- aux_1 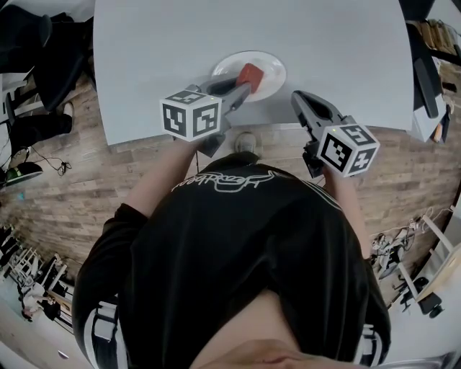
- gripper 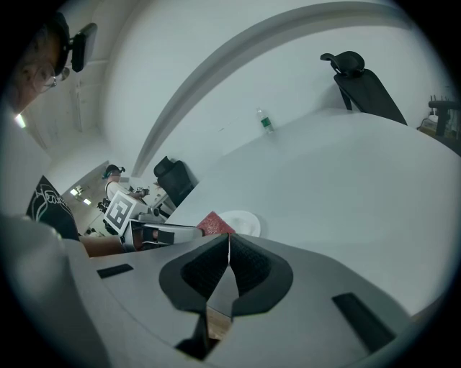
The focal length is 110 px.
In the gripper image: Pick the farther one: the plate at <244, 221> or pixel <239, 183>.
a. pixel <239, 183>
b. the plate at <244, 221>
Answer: a
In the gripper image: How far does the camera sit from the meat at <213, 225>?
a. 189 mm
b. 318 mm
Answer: a
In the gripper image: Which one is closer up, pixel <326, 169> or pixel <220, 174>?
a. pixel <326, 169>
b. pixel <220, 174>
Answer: a
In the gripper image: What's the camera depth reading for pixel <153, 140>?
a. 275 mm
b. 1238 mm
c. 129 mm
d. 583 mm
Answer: b
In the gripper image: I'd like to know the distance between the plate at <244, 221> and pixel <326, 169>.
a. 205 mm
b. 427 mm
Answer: a
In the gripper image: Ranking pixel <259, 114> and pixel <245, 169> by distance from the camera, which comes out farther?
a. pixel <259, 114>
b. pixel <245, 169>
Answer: a
